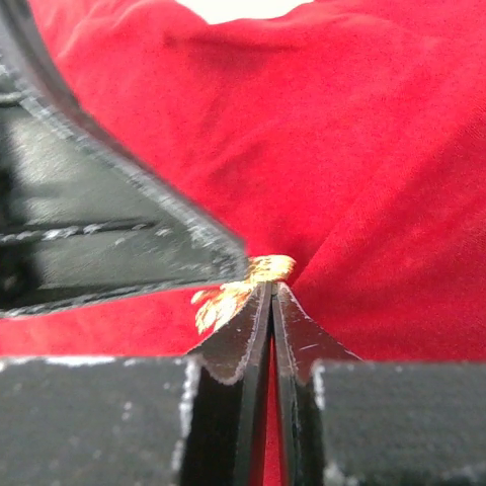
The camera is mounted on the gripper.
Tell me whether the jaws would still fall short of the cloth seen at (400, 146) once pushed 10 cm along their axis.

Nope.

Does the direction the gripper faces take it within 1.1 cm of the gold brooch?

Nope.

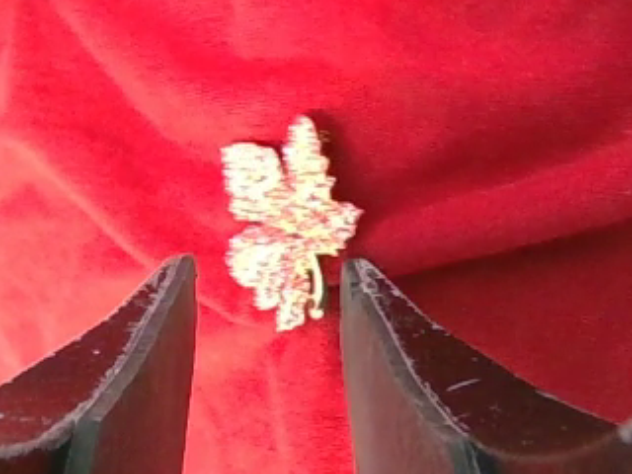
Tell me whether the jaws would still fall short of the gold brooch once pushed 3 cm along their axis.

Nope.

